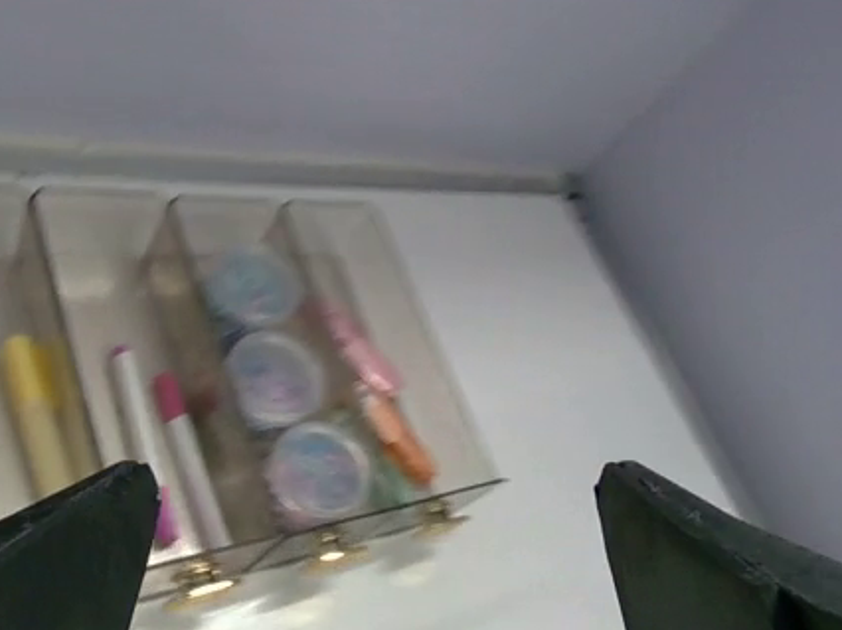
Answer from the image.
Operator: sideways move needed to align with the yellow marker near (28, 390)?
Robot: I'd say 197 mm left.
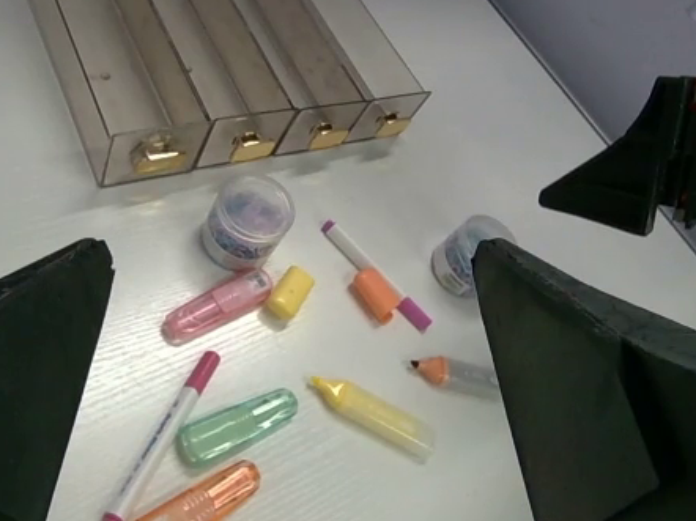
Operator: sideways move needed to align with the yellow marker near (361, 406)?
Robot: I'd say 39 mm right.
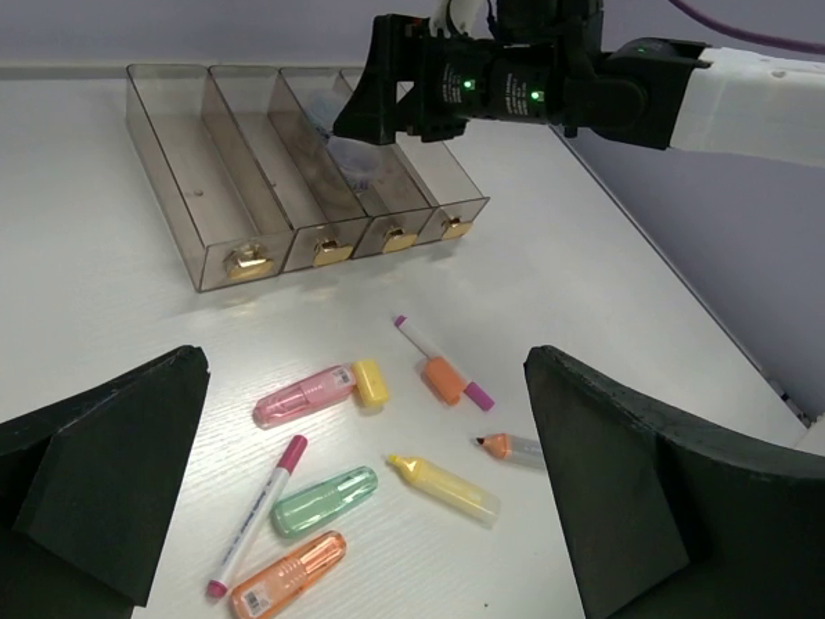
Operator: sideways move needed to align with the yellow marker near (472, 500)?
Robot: I'd say 76 mm right.
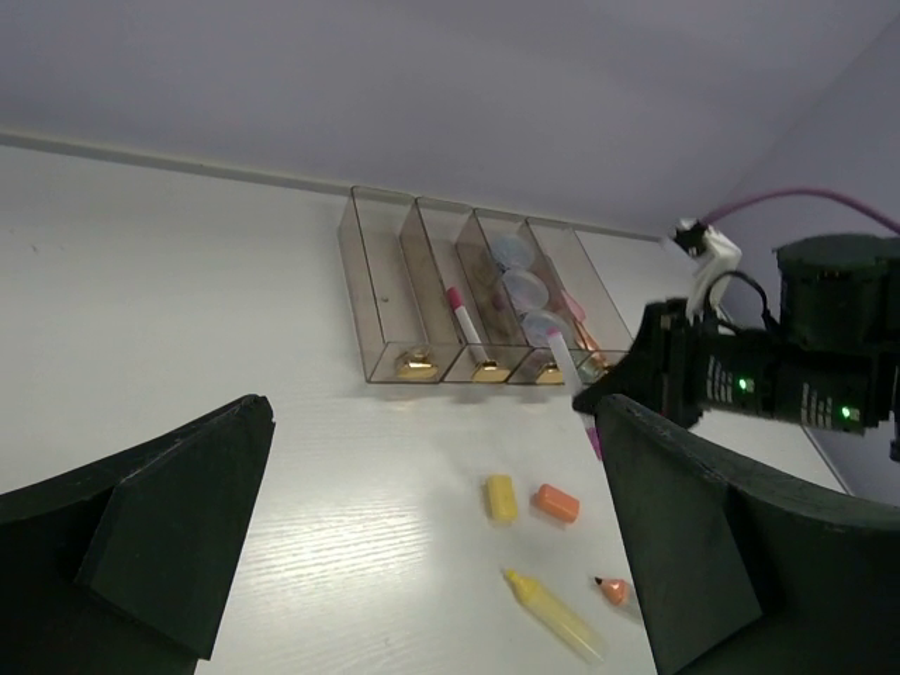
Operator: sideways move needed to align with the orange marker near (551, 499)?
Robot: I'd say 97 mm right.
